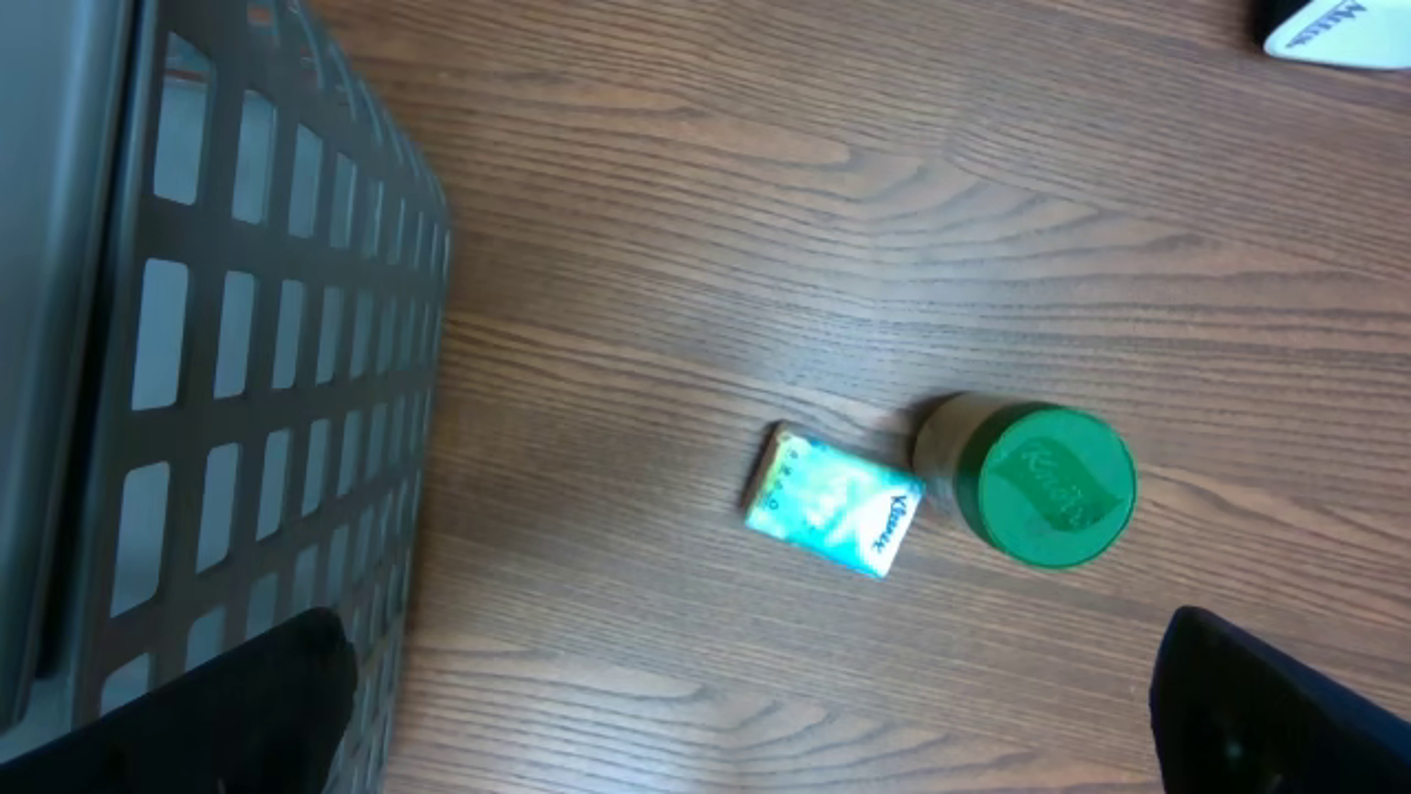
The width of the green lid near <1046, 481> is 0.07 meters.
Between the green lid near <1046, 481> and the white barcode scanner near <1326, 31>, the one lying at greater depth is the white barcode scanner.
